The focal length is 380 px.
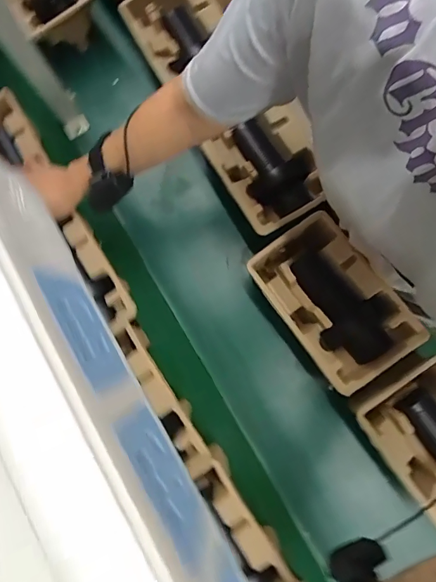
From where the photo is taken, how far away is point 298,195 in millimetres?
618

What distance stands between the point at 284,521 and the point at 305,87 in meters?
0.763

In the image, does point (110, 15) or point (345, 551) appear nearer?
point (345, 551)

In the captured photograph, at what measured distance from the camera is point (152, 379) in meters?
0.564

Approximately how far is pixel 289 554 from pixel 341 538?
100 mm

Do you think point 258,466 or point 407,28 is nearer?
point 407,28

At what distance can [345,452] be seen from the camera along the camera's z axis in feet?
2.834

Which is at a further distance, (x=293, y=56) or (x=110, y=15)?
(x=110, y=15)

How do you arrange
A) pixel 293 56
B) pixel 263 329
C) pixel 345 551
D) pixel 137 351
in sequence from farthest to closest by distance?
1. pixel 263 329
2. pixel 137 351
3. pixel 345 551
4. pixel 293 56

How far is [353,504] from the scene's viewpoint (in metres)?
0.795

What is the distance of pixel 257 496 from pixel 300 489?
87mm

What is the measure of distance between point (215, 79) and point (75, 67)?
494mm

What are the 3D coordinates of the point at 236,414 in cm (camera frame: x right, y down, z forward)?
(3.9, 27.2, 89.8)

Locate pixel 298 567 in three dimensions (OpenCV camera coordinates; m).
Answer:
(0.133, 0.465, 0.714)

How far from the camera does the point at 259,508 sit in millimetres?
790

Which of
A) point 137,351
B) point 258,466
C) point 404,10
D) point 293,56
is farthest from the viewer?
point 258,466

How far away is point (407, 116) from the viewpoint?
0.232 m

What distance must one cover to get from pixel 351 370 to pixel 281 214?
257mm

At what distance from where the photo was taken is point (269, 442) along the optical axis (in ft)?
2.869

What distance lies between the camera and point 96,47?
2.259ft

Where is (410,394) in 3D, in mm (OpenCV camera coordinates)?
(269, 142, 577)

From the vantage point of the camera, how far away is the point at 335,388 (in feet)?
1.810

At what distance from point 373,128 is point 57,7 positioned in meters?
0.659
